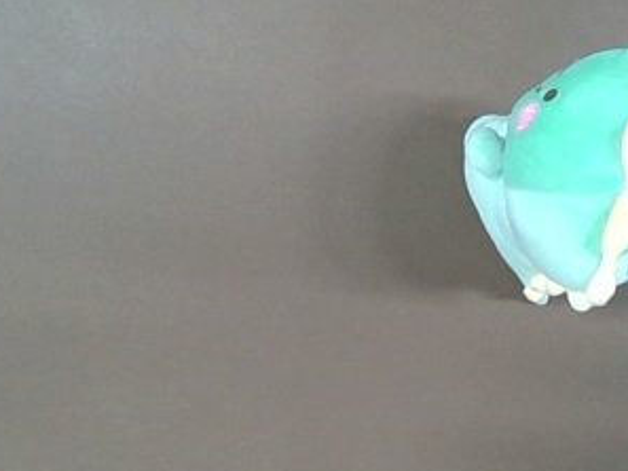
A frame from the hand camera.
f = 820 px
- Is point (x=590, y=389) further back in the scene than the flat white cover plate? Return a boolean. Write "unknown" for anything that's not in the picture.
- unknown
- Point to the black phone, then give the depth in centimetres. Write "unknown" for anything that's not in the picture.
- unknown
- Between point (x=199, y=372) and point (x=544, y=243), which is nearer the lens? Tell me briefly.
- Should be point (x=544, y=243).
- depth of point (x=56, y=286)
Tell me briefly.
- Its depth is about 60.8 centimetres.
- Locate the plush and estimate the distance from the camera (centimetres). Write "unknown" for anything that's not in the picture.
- (x=588, y=174), 39.4 centimetres
